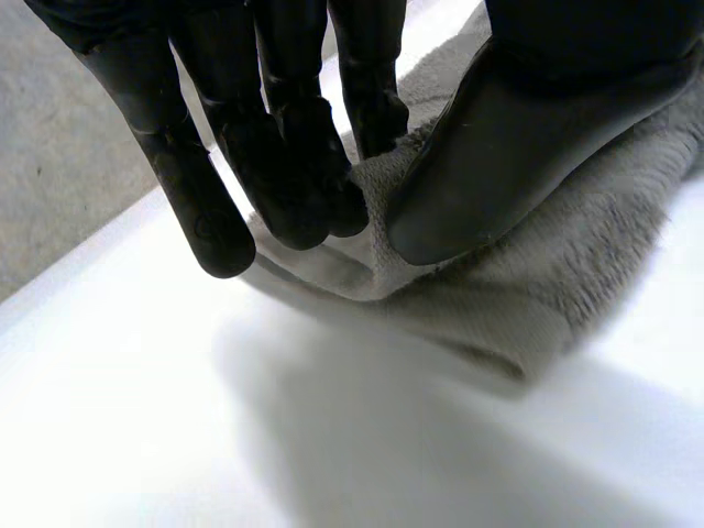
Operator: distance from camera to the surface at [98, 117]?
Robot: Approx. 575 millimetres
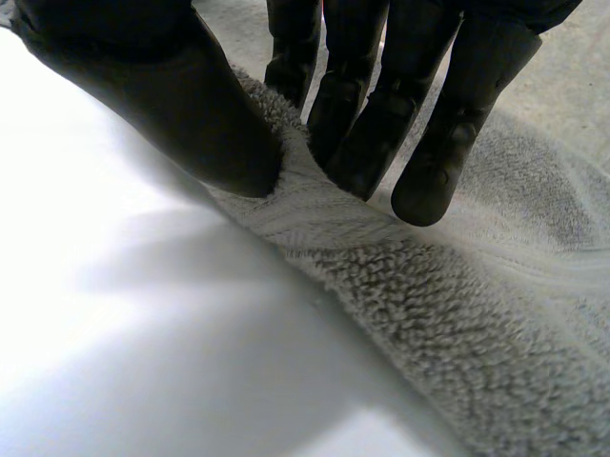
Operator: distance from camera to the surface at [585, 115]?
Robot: Approx. 536 millimetres
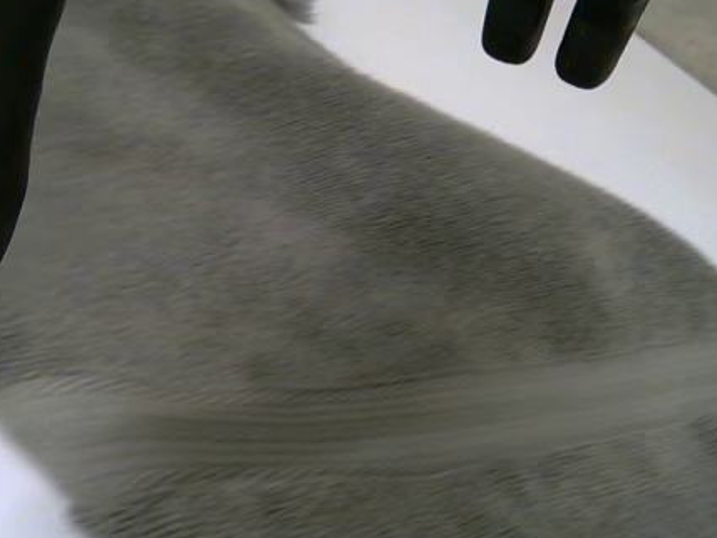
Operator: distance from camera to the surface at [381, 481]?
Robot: Approx. 238 millimetres
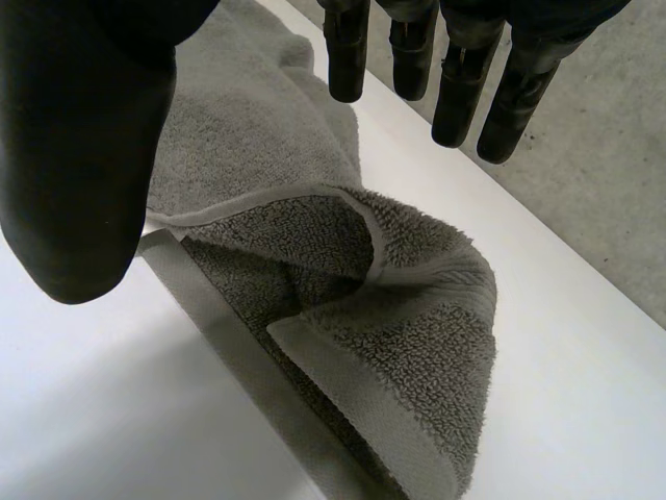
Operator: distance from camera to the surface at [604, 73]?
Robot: Approx. 510 millimetres
